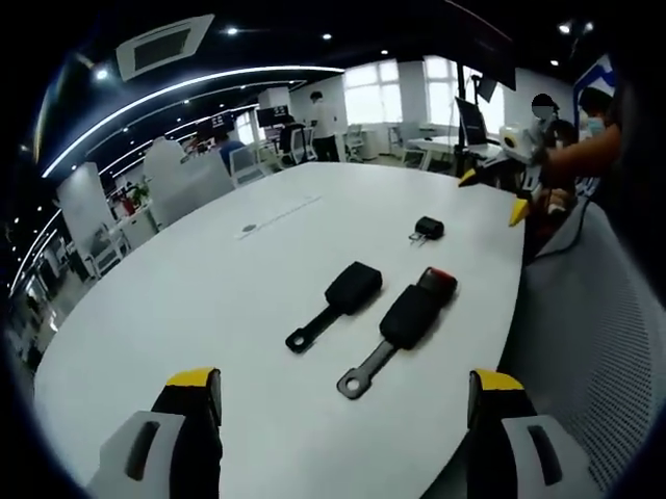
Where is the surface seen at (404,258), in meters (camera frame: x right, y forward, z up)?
(0.104, 0.368, 0.010)

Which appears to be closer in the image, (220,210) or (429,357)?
(429,357)

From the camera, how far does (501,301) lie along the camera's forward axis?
26.1 centimetres

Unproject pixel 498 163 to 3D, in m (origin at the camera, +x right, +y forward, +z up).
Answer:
(0.285, 0.300, 0.185)

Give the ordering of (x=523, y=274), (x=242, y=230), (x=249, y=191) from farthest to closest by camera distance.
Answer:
(x=249, y=191)
(x=242, y=230)
(x=523, y=274)

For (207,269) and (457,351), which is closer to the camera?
(457,351)

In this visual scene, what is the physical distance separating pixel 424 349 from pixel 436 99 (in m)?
4.727

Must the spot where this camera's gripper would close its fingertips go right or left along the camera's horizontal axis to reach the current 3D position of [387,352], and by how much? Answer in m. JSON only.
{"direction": "right", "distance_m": 0.046}

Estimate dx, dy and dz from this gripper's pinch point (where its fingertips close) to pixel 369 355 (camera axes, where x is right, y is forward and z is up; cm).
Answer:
(2.7, 12.2, -4.6)

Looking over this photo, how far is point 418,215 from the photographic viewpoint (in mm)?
485

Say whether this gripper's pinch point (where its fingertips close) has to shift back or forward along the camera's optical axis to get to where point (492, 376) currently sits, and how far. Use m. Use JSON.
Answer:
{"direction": "back", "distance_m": 0.037}

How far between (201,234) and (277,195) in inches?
11.58

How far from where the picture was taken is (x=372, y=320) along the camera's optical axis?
10.85 inches

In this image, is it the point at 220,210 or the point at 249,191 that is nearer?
the point at 220,210

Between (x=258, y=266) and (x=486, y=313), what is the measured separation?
39.4 centimetres

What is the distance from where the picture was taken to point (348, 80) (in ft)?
13.089

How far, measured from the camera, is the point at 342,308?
27.6 centimetres

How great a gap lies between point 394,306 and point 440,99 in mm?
4652

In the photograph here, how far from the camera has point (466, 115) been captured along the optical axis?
683 millimetres

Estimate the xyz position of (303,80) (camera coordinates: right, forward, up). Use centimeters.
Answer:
(-110.8, 440.5, 503.0)

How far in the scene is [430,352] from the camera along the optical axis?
0.227 metres

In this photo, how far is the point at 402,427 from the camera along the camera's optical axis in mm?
165

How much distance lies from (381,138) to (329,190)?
4.443 m

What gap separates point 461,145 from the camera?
795 mm

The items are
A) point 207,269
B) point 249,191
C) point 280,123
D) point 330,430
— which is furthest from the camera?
point 280,123

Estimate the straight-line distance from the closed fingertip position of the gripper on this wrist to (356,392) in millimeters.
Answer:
112

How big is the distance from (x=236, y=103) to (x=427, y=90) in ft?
17.243
